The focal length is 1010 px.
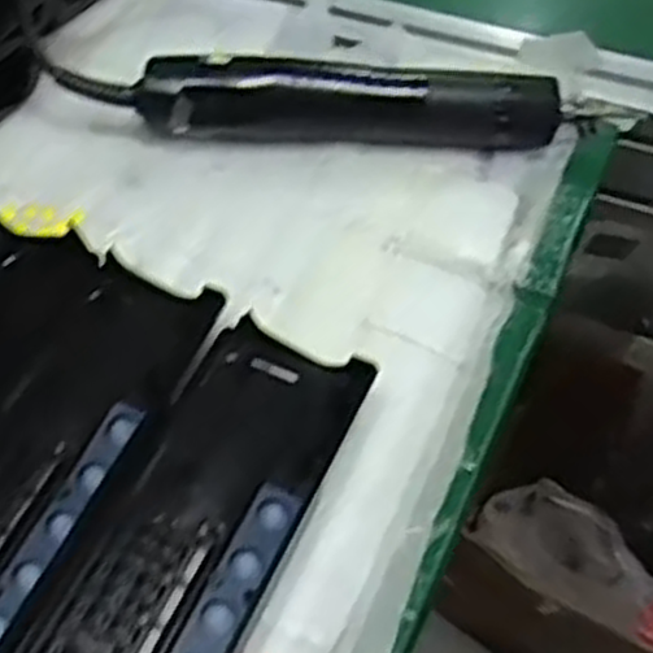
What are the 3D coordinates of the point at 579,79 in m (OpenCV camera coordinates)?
(0.126, -0.124, 0.523)

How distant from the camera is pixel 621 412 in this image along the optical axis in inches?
42.72

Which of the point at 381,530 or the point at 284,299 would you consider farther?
the point at 284,299

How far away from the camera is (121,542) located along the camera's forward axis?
14.18 inches

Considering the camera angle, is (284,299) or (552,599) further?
(552,599)

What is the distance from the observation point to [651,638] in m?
1.001

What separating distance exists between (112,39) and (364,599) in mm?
339

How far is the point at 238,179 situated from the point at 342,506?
173 mm

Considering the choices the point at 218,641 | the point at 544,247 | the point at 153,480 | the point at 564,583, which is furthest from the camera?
the point at 564,583

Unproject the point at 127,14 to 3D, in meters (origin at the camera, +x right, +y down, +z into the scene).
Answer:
(-0.111, -0.174, 0.555)

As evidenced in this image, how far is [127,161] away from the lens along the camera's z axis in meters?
0.488

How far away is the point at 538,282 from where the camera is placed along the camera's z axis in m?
0.451

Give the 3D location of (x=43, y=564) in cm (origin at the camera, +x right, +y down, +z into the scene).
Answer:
(-10.2, 8.6, 35.6)

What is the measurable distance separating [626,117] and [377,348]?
7.63 inches

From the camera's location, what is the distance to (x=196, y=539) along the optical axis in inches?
14.27

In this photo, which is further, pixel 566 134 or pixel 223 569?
pixel 566 134

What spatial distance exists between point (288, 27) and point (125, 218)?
16.2 cm

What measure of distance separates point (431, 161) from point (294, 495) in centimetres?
19.2

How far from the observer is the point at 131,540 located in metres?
0.361

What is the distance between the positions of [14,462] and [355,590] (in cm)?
13.8

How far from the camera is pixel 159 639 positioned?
0.339 meters

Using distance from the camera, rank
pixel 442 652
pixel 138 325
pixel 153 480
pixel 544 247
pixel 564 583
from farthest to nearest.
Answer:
pixel 442 652, pixel 564 583, pixel 544 247, pixel 138 325, pixel 153 480

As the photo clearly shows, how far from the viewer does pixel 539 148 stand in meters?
0.492
